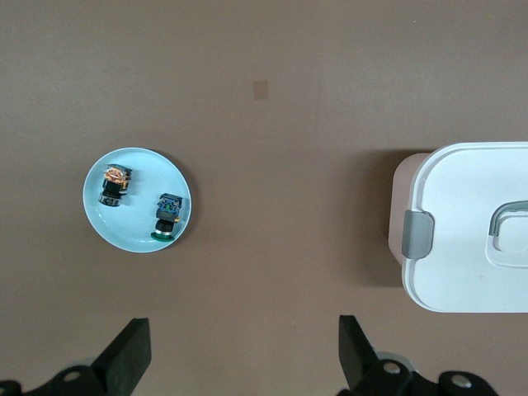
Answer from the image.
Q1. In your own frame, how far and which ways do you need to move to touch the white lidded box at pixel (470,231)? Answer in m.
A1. 0.276m right, 0.002m up, 0.251m forward.

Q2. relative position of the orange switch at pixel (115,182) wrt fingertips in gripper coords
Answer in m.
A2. 0.241m left, 0.061m up, 0.371m forward.

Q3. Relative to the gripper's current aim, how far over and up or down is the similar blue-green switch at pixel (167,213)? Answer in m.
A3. 0.157m left, 0.010m up.

